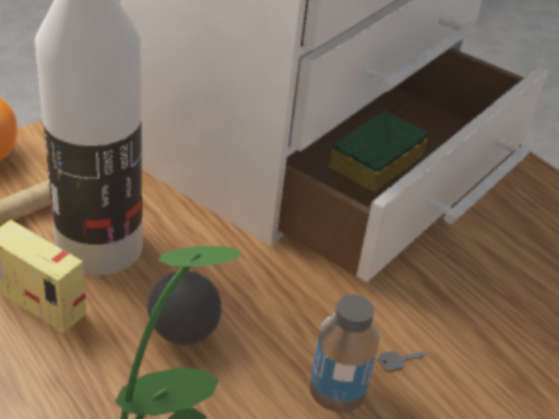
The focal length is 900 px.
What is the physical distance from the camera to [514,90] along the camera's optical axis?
39.09 inches

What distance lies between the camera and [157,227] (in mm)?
929

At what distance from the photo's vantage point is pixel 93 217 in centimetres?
82.0

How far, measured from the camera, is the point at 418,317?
0.865 metres

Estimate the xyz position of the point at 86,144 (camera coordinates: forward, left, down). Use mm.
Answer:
(768, 166, -56)

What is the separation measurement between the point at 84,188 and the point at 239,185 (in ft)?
0.570

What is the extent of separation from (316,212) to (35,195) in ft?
0.947

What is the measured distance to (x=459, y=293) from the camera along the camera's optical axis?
0.896 metres

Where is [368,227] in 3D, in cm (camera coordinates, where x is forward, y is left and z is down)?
(84.4, -8.2, 1.7)

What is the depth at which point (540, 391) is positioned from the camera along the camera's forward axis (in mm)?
810

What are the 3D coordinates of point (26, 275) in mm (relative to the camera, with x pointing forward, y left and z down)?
(789, 226, 59)

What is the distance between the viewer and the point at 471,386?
2.644ft

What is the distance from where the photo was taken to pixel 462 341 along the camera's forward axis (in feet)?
2.779

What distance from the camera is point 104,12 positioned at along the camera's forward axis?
2.355ft
